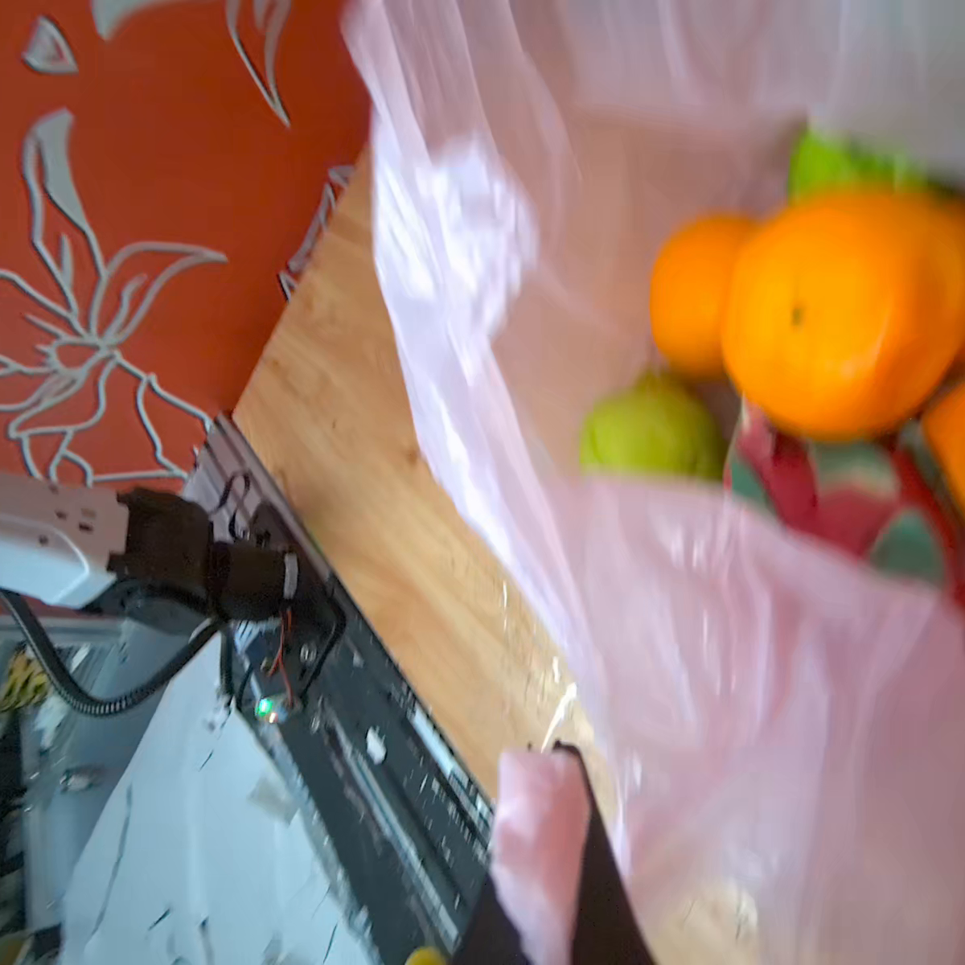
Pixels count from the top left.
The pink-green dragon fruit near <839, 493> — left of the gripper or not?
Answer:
No.
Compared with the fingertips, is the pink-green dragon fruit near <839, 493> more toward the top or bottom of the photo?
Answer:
Top.
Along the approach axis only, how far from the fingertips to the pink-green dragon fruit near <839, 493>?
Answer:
3.7 in.
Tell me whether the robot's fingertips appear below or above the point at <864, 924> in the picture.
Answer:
Above.
